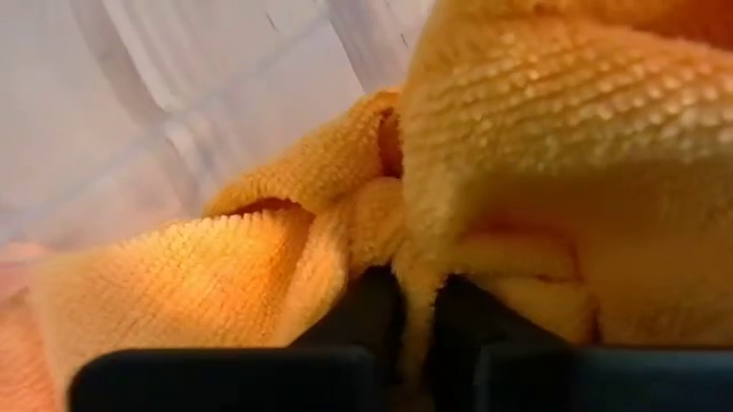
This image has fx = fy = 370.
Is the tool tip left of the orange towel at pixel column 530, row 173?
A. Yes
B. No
A.

